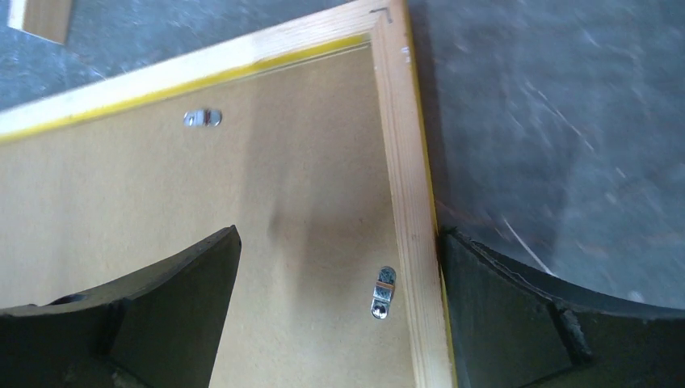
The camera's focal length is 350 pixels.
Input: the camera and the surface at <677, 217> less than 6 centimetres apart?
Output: no
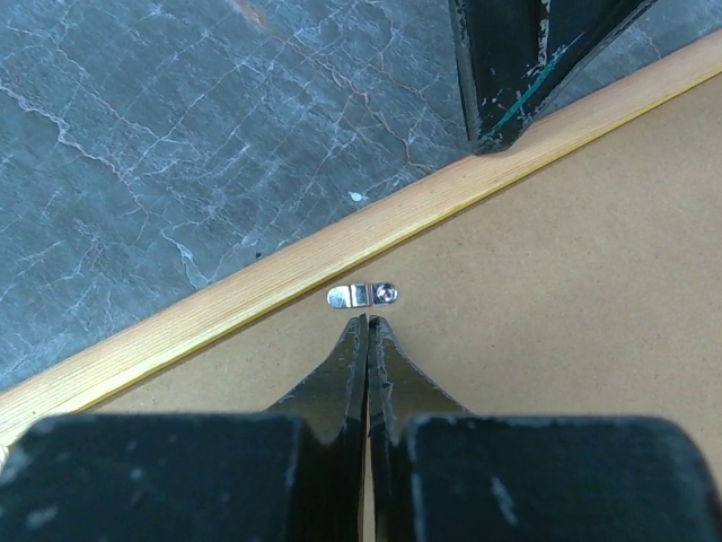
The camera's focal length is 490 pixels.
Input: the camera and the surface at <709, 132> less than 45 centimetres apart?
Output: yes
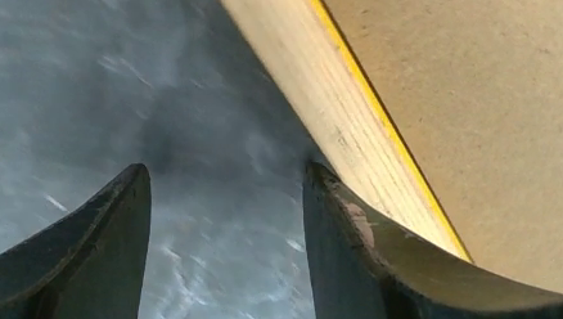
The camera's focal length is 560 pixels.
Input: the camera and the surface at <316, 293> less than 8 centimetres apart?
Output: no
